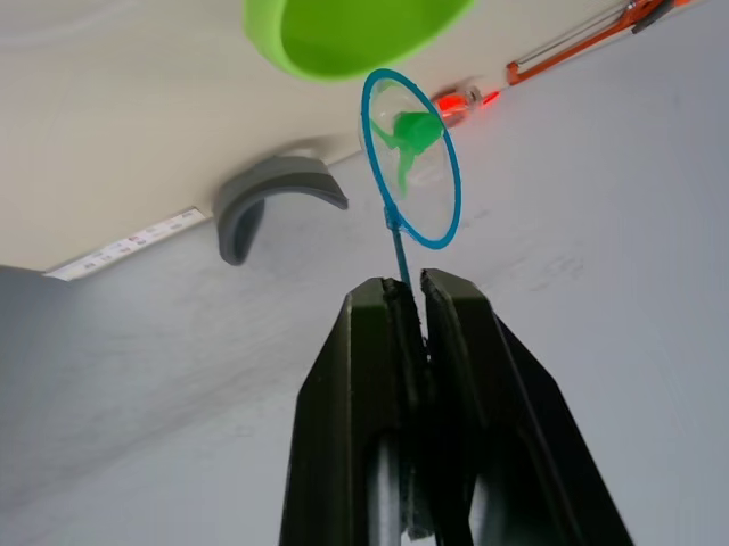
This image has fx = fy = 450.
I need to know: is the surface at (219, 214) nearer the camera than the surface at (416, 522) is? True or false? false
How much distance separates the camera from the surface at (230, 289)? ~68.5 cm
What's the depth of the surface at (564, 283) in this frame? ~62.6 cm
